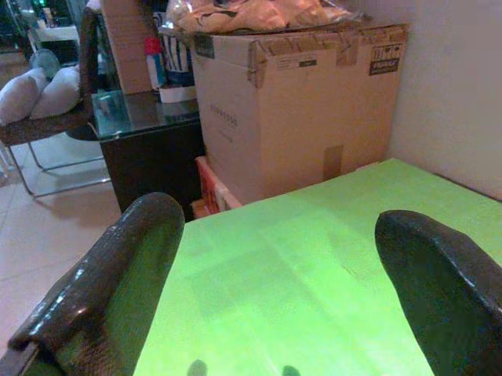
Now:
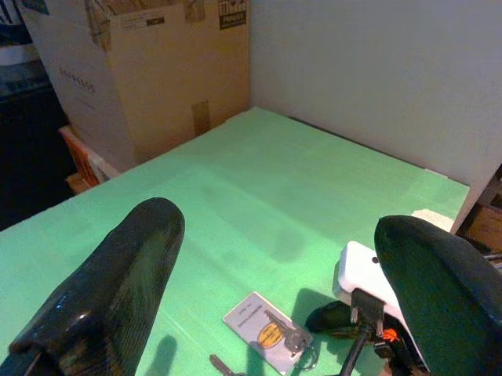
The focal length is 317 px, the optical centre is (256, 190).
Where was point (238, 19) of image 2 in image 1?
[389, 66]
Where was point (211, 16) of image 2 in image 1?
[362, 61]
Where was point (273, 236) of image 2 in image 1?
hidden
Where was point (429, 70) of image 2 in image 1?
out of view
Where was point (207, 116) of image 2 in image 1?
[339, 161]
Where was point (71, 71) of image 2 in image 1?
[220, 107]
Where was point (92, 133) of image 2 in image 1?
[224, 164]
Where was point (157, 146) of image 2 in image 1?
[283, 184]
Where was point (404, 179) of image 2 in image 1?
out of view
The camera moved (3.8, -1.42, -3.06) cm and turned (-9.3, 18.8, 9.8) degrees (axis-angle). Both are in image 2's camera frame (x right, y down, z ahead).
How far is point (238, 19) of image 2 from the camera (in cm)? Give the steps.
Match in image 1: (389, 66)
Lens distortion: small
With the camera's turn undone = (389, 66) rotated by (9.3, -18.8, -9.8) degrees = (257, 0)
Shift in x = 257 − 238 = 19 px
Pixels from centre = 257 − 256 = 1 px
Depth = (focal length × move right − pixels from centre × move ahead) / shift = (317 × 3.8 − 1 × (-3.06)) / 19 = (1204.6 − (-3.06)) / 19 = 1207.66 / 19 = 63.6 cm
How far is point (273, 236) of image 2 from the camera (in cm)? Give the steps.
Match in image 1: hidden, so can't triangulate
Depth ≈ 42.6 cm
